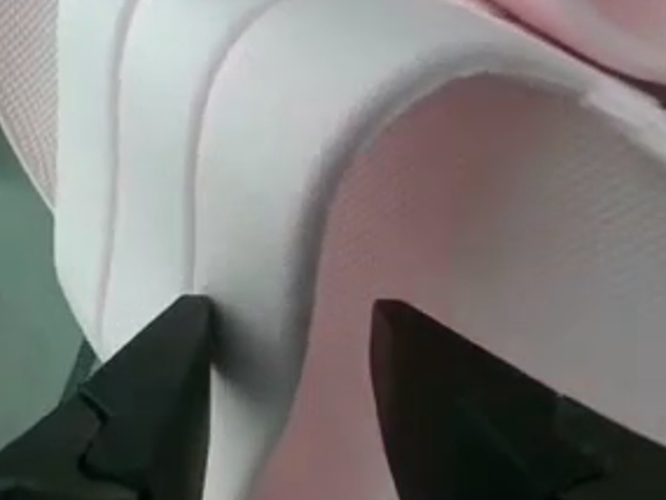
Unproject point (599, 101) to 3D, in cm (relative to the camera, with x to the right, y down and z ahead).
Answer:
(3.4, -1.9, 10.3)

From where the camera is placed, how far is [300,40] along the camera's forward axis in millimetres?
94

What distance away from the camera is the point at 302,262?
3.61 inches

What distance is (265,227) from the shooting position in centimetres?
9.4

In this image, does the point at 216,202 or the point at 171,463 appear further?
the point at 216,202

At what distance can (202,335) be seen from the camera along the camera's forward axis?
0.301ft

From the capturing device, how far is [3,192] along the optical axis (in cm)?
221.6

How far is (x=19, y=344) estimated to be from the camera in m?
2.096

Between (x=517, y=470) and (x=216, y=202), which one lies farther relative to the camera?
(x=216, y=202)

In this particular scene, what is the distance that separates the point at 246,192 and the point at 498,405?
0.040 metres

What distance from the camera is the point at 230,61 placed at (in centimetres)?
9.8

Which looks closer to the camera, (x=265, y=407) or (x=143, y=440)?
(x=143, y=440)

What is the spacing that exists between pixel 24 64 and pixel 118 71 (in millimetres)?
49

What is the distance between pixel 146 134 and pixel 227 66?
0.91 inches

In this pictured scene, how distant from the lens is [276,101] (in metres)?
0.092

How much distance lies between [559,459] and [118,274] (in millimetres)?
87

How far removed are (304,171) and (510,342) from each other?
0.063 m

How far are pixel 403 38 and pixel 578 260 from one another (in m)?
0.052

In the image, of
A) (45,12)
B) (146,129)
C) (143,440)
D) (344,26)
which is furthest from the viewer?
(45,12)

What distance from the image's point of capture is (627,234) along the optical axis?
0.119m

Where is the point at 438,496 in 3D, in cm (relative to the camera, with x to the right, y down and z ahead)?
(1.1, 2.7, 8.7)

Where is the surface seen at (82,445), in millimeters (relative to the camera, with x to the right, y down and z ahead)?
(-21, 17, 63)

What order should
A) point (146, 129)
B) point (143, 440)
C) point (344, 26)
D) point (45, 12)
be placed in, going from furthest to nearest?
point (45, 12), point (146, 129), point (344, 26), point (143, 440)
